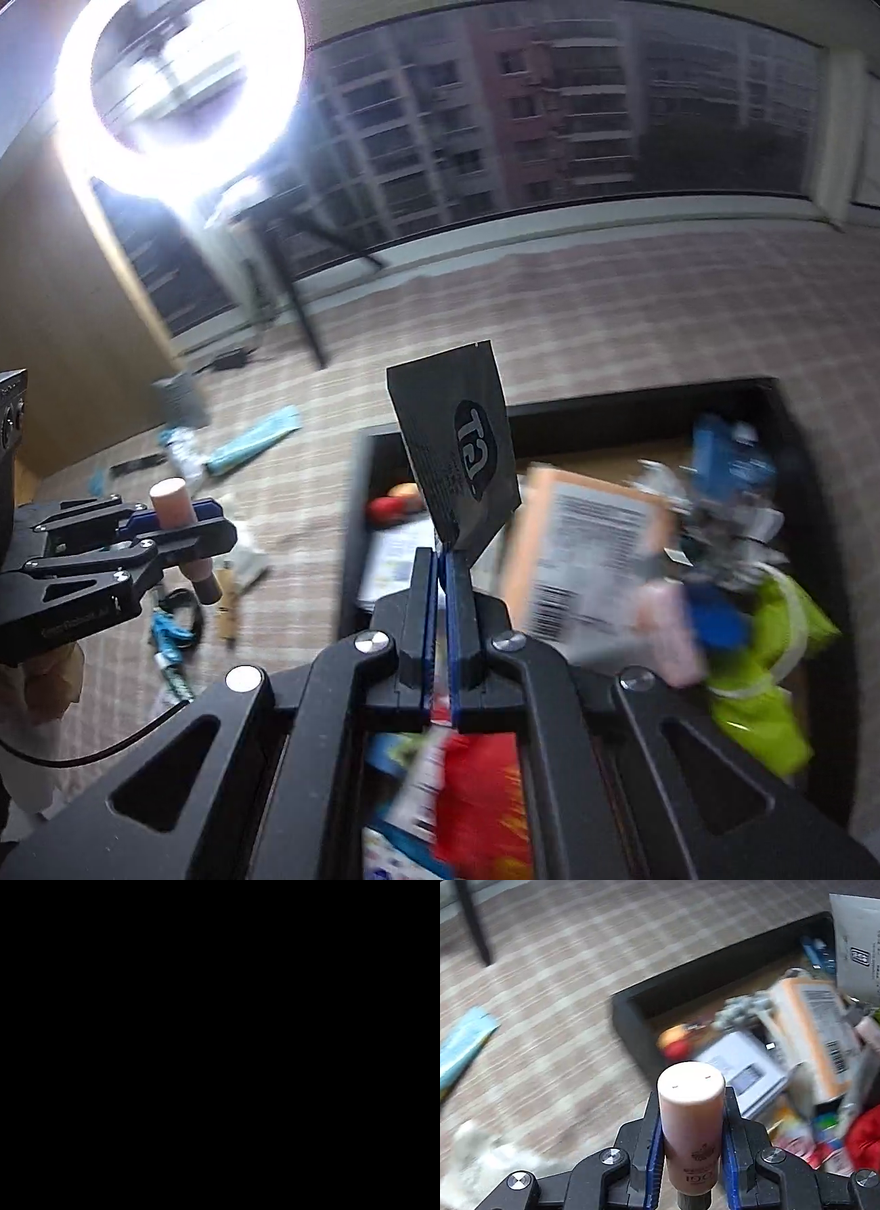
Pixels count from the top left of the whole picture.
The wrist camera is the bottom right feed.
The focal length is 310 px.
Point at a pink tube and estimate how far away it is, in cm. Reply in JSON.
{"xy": [691, 1102], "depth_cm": 8.2}
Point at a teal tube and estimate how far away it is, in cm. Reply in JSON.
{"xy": [453, 1047], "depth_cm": 20.4}
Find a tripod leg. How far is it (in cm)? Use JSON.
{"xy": [468, 901], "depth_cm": 21.3}
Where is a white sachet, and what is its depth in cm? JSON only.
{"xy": [483, 1157], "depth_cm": 17.8}
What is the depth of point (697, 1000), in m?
0.298
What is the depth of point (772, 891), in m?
0.448
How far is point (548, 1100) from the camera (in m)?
0.220
